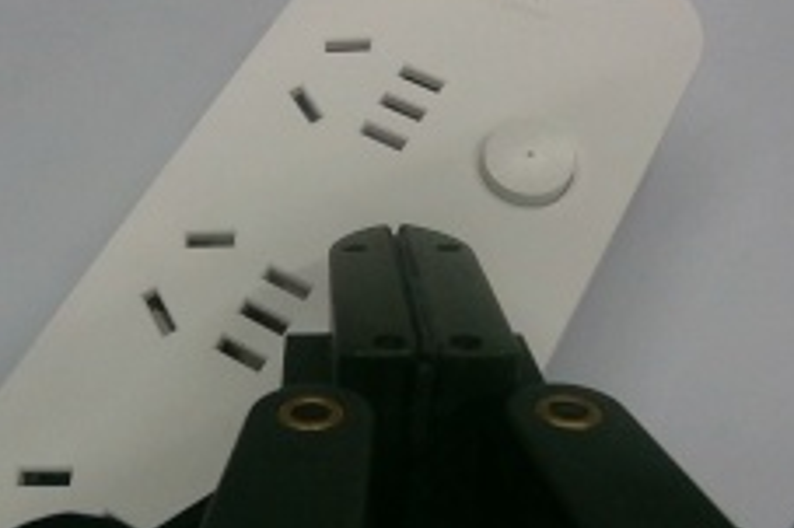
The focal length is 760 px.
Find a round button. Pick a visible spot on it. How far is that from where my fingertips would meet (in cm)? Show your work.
Where the fingertips would meet: at (414, 346), depth ≈ 11.2 cm
Round button: at (529, 148), depth ≈ 11.7 cm
Forward = object depth − fingertip depth = 11.7 − 11.2 = 0.5 cm
Right of the fingertips ≈ 1.8 cm
Down from the fingertips ≈ -3.0 cm
Distance = √(forward² + right² + down²) = √(0.5² + 1.8² + (-3.0)²) = 3.5 cm
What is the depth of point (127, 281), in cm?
11.5
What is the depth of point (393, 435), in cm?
8.2
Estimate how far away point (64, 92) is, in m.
0.168
